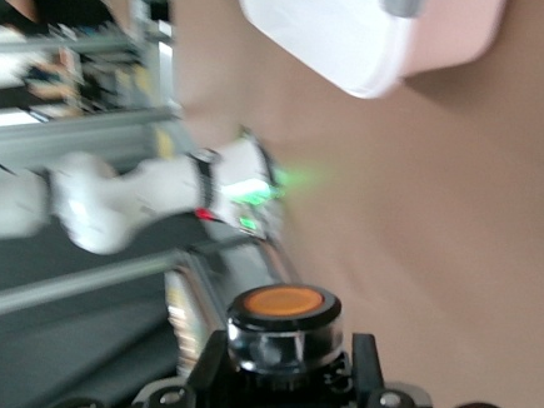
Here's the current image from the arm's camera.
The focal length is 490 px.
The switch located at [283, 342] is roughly 0.032m across.
